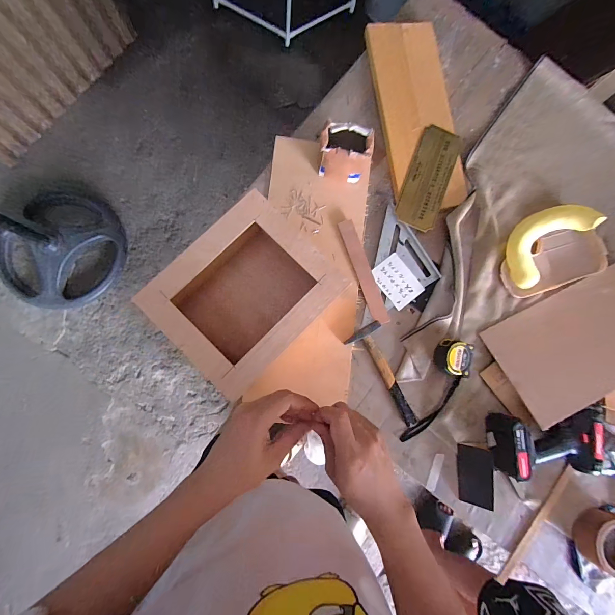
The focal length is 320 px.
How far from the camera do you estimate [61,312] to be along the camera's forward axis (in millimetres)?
1270

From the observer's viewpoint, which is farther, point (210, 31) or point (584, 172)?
point (210, 31)

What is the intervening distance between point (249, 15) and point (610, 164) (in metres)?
1.63

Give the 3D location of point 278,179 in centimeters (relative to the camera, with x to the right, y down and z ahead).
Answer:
(-5.8, -25.2, 63.1)

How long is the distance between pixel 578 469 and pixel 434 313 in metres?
0.40

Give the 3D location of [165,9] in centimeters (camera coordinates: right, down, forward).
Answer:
(-65.5, -137.8, 147.6)

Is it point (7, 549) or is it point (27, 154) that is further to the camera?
point (27, 154)

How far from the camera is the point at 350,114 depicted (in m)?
0.69

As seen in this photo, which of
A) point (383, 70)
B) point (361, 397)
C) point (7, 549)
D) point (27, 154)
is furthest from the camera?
point (27, 154)

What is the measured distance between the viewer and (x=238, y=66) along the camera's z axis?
163.6 cm

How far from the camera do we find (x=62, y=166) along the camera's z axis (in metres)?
1.40

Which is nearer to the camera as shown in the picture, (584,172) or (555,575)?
(555,575)

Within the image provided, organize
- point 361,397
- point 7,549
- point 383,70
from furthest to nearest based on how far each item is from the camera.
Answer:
point 7,549
point 383,70
point 361,397

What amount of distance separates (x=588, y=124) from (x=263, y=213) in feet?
2.52

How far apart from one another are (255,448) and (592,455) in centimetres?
65.6

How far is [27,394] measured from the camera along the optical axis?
4.059 ft

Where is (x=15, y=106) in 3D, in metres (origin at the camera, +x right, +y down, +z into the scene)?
(-1.145, -0.788, 1.250)

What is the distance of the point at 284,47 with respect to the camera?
1528 mm

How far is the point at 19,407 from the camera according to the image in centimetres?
123.8

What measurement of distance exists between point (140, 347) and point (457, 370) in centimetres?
118.5

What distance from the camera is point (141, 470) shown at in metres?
1.23

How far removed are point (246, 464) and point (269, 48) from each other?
1.91 metres

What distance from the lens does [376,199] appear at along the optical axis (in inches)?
25.95
